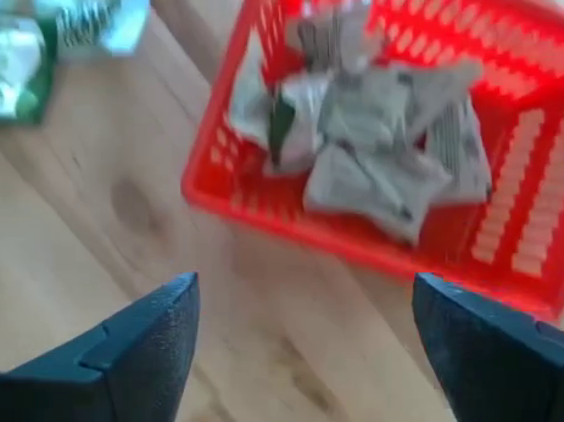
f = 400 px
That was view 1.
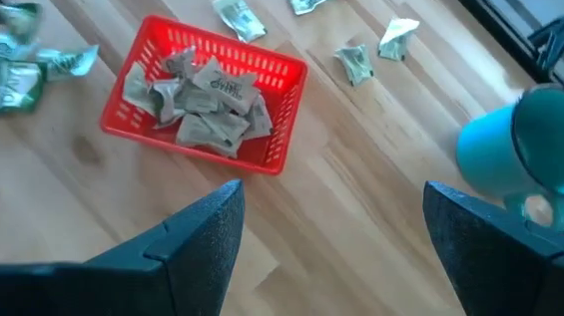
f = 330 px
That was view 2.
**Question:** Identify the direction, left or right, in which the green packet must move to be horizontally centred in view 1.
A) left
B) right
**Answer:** B

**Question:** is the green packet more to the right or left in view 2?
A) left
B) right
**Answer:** A

